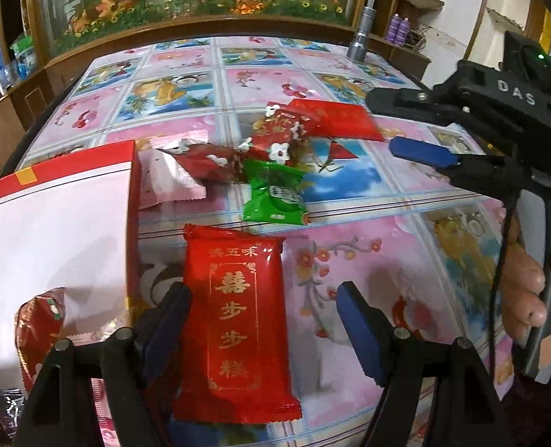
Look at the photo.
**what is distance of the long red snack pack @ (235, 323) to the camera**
10.7 centimeters

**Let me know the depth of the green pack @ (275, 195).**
14.9 centimeters

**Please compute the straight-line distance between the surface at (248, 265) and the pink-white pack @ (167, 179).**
8.6 centimeters

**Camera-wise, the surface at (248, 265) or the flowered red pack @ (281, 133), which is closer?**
the surface at (248, 265)

